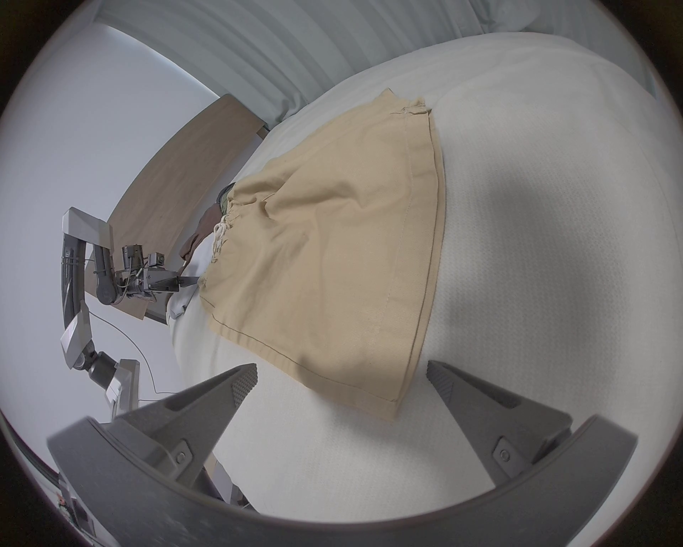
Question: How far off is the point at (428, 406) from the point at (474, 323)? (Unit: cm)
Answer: 4.4 cm

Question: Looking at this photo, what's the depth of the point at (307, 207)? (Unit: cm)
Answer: 19.7 cm

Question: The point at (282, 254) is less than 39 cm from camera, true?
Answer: yes

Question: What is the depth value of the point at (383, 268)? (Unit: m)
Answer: 0.112 m

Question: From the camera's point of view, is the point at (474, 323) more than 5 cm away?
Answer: yes

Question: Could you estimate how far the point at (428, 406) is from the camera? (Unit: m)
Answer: 0.070 m

